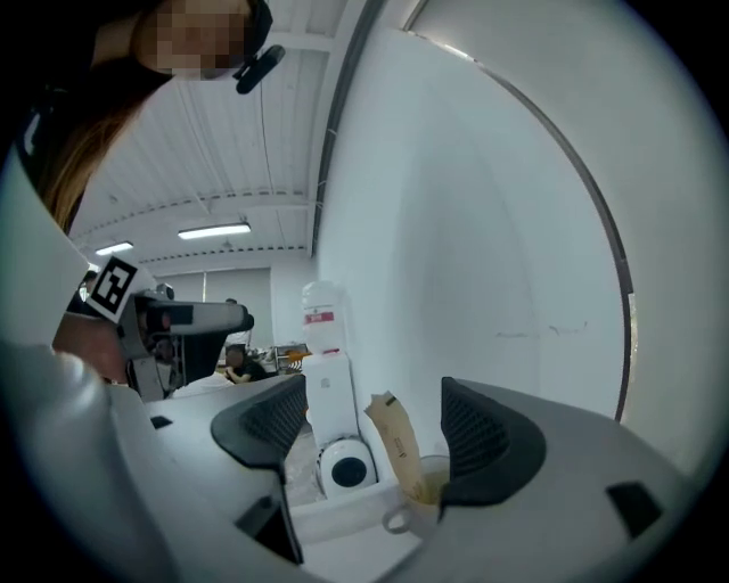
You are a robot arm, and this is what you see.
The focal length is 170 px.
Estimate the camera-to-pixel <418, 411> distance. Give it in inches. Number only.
14.9
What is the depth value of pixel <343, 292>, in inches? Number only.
47.5
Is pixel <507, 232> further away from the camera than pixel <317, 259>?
No.
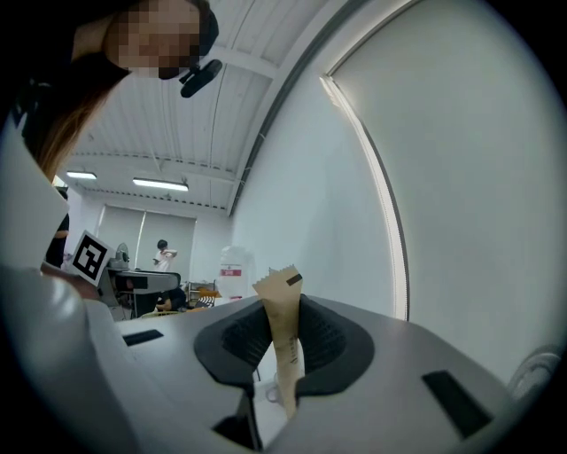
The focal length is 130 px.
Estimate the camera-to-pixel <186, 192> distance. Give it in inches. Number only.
132.0
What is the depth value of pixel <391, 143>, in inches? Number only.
16.3
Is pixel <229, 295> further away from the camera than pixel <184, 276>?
No.
